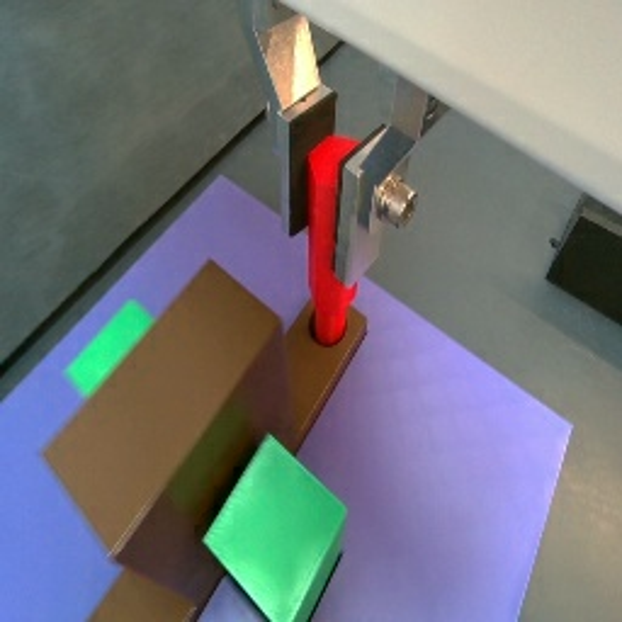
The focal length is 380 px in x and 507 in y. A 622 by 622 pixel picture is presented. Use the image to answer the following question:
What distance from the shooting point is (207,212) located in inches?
9.60

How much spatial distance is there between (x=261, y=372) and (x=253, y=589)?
0.04m

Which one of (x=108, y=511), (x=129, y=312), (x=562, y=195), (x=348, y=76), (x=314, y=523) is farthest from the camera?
(x=348, y=76)

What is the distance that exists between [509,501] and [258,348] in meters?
0.13

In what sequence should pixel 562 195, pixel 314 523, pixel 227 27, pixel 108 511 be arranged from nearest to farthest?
pixel 108 511, pixel 314 523, pixel 562 195, pixel 227 27

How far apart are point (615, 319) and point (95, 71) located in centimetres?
40.2

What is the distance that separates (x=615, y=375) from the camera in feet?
0.80

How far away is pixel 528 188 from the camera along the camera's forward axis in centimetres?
32.4

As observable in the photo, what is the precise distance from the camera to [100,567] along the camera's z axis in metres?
0.15

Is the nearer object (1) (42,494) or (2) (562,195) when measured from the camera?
(1) (42,494)

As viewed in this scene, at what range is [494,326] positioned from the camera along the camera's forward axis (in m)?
0.26

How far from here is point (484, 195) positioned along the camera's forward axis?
320mm

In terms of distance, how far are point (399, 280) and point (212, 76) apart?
0.714 feet

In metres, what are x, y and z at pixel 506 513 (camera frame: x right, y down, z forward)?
(0.086, 0.063, 0.159)

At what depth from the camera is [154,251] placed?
0.756ft

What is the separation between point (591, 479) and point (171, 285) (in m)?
0.26

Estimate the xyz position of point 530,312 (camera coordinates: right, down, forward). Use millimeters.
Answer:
(161, -1, 267)

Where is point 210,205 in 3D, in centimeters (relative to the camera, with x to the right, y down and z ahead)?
(-6.1, -5.3, 24.7)

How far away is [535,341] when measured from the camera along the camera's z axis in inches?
10.11

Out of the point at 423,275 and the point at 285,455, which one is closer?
the point at 285,455

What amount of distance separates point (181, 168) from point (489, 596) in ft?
1.01

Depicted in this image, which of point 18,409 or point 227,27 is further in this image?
point 227,27

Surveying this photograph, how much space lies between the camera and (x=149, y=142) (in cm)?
31.2
